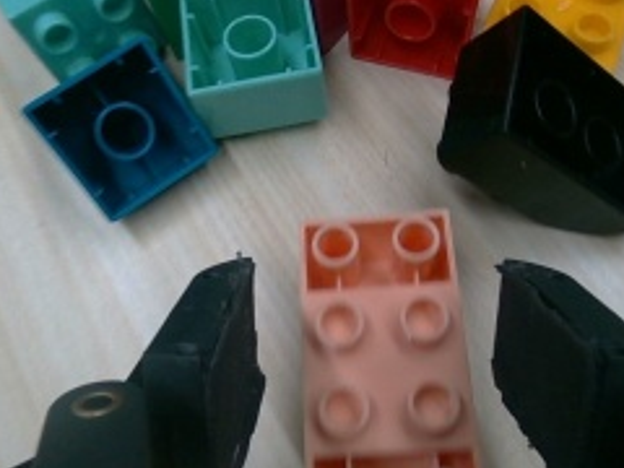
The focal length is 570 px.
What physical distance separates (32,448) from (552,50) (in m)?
0.14

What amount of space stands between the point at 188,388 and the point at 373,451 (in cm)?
4.9

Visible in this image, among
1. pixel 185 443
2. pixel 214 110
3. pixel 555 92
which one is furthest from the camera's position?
pixel 214 110

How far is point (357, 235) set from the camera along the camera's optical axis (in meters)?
0.12

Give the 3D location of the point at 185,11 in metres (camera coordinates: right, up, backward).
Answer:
(-0.030, 0.054, -0.141)

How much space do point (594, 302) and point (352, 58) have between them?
105mm

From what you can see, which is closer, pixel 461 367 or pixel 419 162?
pixel 461 367

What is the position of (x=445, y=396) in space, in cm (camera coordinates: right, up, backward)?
(2.6, -3.1, -10.7)

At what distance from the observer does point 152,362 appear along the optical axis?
68mm

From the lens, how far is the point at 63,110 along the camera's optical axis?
0.13 meters

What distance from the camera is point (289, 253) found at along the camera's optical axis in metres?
0.14

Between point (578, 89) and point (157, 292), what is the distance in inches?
4.20

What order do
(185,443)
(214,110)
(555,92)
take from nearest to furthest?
(185,443) < (555,92) < (214,110)

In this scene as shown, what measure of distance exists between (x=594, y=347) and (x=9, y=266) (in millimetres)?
137

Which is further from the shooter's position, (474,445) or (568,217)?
(568,217)

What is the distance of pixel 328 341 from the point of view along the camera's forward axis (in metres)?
0.11

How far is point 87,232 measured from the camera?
14.8 cm

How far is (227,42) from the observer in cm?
13.9

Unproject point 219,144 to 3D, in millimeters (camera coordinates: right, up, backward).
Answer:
(-25, 24, -153)

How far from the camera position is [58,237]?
0.485ft

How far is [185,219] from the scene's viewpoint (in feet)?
0.48
